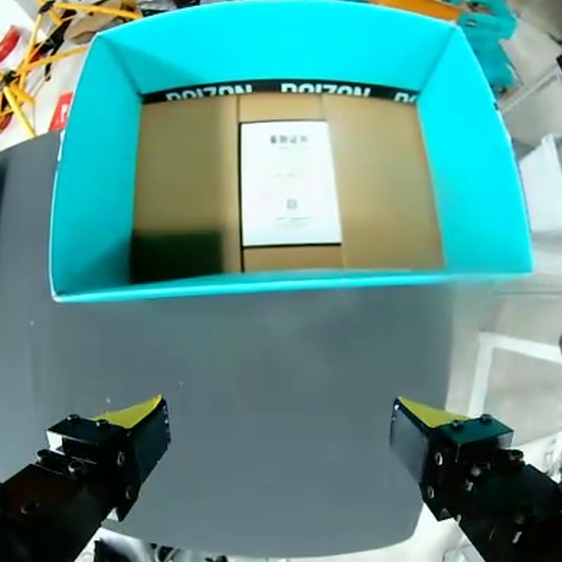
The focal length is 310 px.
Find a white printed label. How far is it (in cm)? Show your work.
Position in the image: (288, 185)
Edge pixels: (241, 185), (335, 182)
Span in the image = √((335 − 241)² + (185 − 182)²) = 94 px
Real span ≈ 11.2 cm
Depth = focal length × real span / span in the image = 310 × 11.2 / 94 = 36.9 cm
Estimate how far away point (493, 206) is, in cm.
23.3
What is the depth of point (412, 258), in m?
0.343
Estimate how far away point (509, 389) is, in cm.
46.1
